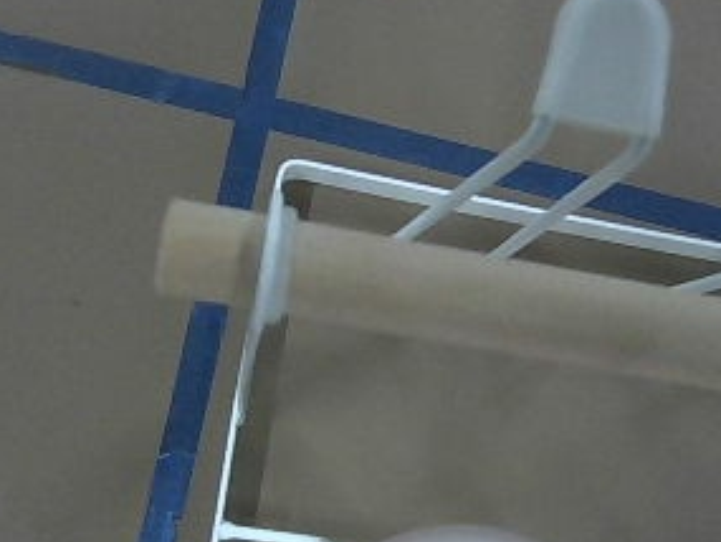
If I'm looking through this camera, how far away is point (608, 295) (cm)? -> 16.3
Using depth, how far is point (350, 46) from point (608, 295) (cm)? -> 20.8
Less than 19 cm from the camera: is that where point (580, 393) is? -> No.
What's the distance to point (590, 165) from the camera position (cm)? -> 35.4
